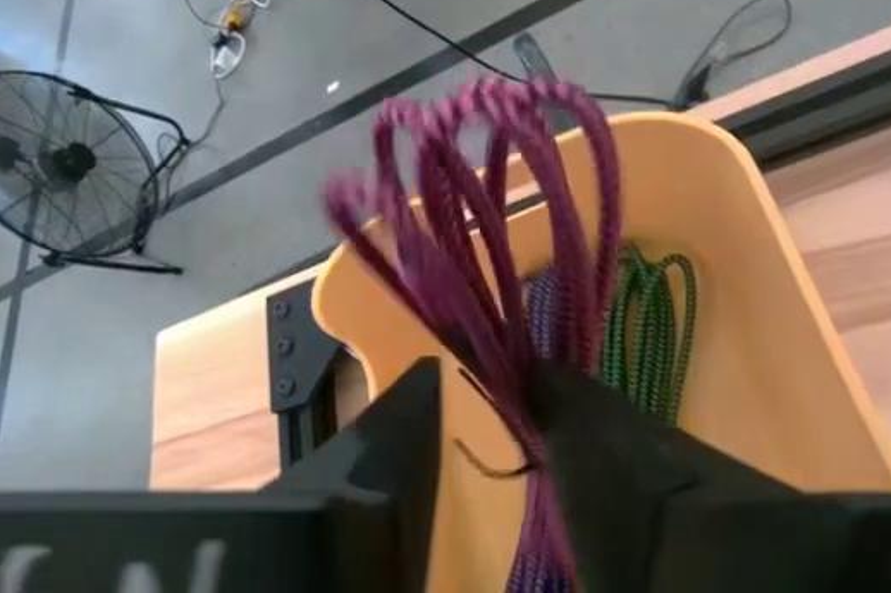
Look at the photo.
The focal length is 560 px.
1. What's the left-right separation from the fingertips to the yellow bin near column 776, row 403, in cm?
right: 10.2
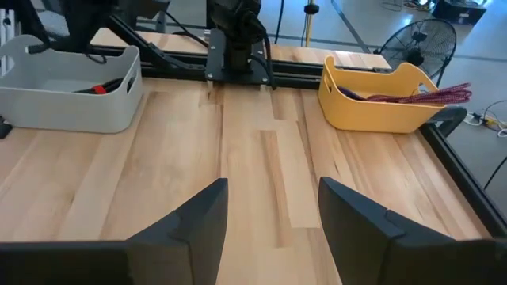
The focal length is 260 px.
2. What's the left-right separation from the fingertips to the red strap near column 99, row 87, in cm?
left: 26.2
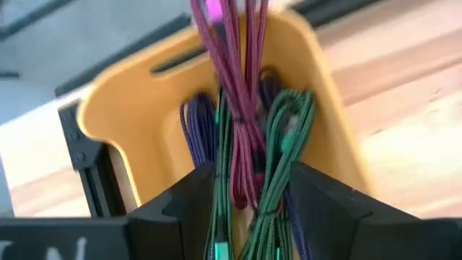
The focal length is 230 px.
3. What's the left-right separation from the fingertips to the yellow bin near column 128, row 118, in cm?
left: 8.8
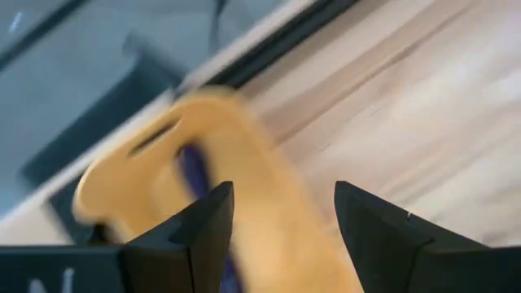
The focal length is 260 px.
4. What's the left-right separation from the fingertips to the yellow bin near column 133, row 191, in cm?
left: 12.8
